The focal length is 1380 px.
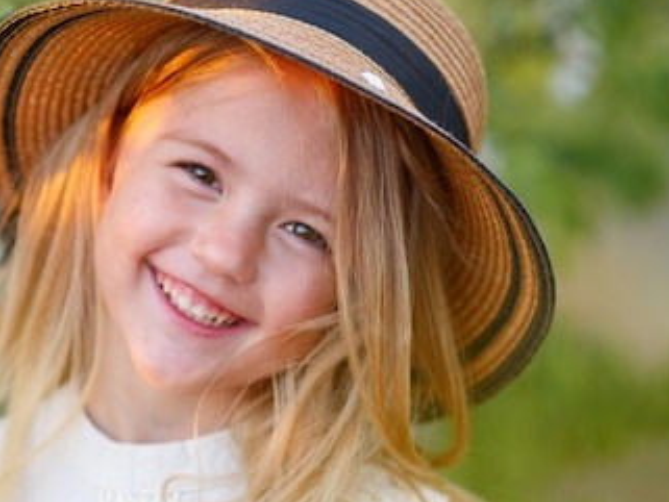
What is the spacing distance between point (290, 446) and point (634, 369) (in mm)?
3047

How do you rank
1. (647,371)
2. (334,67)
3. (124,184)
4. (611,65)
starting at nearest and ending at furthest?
(334,67) → (124,184) → (611,65) → (647,371)

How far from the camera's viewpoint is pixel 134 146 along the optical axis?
193 centimetres

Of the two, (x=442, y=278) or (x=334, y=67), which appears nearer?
(x=334, y=67)

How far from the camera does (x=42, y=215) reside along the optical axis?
211cm

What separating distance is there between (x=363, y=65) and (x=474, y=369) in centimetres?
62

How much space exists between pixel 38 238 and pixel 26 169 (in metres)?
0.12

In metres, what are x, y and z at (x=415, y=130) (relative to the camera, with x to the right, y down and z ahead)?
(0.11, -0.16, 1.88)

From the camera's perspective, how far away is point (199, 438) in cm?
200

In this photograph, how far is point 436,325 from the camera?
204cm

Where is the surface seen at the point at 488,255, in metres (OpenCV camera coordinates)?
(0.22, 0.01, 1.98)

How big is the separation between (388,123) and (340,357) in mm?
331

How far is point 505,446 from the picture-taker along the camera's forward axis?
11.8 feet

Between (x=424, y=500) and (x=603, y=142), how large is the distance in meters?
2.12

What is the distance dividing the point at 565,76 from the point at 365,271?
155 cm

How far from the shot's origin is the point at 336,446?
1.96 m

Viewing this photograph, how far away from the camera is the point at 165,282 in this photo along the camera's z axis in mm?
1881

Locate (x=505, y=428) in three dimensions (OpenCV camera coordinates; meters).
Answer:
(0.44, 0.46, 3.62)

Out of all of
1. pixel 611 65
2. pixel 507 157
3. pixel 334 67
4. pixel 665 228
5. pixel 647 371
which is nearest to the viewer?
pixel 334 67

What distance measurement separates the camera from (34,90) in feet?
6.68

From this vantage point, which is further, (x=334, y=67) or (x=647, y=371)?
(x=647, y=371)

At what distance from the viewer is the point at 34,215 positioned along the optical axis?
2.12 m
